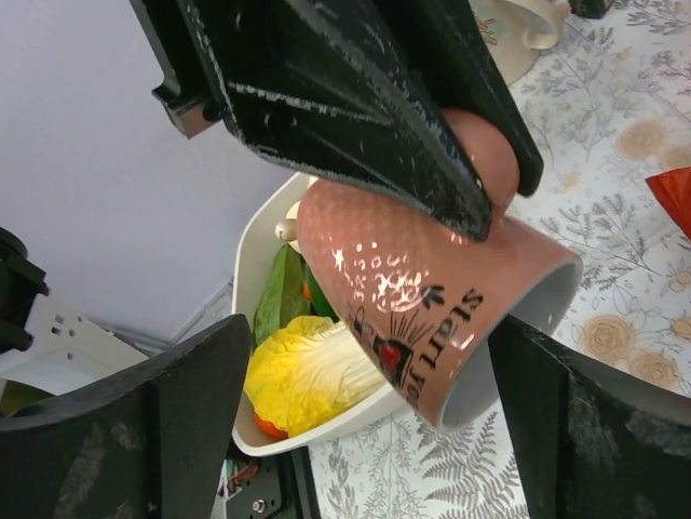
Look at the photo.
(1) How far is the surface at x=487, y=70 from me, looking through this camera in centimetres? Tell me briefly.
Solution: I'd estimate 11.0 cm.
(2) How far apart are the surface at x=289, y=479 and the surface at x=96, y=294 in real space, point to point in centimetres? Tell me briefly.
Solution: They're about 47.8 cm apart.
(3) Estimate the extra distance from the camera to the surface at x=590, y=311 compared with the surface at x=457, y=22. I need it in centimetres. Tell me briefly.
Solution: About 26.3 cm further away.
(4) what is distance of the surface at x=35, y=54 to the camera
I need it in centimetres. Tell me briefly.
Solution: Its depth is about 53.4 cm.
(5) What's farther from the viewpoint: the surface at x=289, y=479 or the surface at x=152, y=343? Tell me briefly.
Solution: The surface at x=152, y=343 is more distant.
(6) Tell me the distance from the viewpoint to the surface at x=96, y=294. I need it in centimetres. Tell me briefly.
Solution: Estimated at 79.3 cm.
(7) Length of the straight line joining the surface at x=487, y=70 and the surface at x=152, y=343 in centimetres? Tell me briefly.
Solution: I'd say 89.1 cm.
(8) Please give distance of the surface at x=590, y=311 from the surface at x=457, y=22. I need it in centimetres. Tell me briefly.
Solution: Looks like 33.0 cm.
